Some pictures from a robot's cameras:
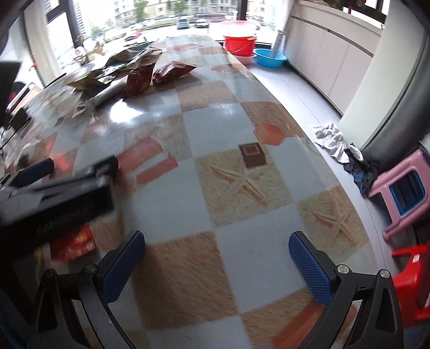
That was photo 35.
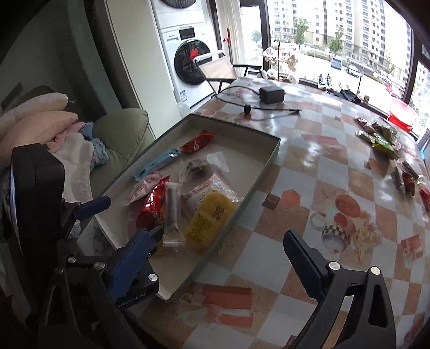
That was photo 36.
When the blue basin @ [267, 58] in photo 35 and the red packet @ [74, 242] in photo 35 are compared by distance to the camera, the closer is the red packet.
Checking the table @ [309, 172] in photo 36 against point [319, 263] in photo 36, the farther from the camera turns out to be the table @ [309, 172] in photo 36.
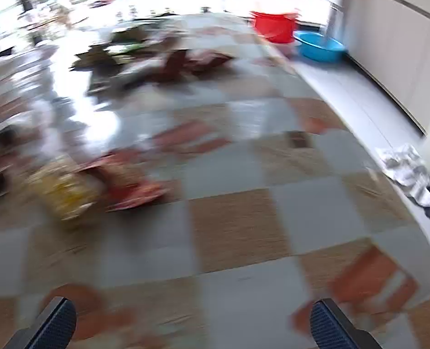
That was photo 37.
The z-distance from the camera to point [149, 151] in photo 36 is 0.297 meters.
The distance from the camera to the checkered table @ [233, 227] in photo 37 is 0.199 meters.
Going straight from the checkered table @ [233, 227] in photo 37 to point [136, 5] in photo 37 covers 2.019 meters.
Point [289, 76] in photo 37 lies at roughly 0.363 meters from the camera.
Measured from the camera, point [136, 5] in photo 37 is 1.686 meters away.
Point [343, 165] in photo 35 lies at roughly 0.845 meters from the camera.
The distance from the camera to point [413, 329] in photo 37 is 0.139 meters.
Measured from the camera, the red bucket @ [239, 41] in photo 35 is 1.214 meters away.
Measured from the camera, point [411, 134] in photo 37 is 1.218 meters away.
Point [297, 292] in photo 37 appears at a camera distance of 0.164 meters.
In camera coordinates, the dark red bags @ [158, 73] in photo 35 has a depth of 0.215 meters.
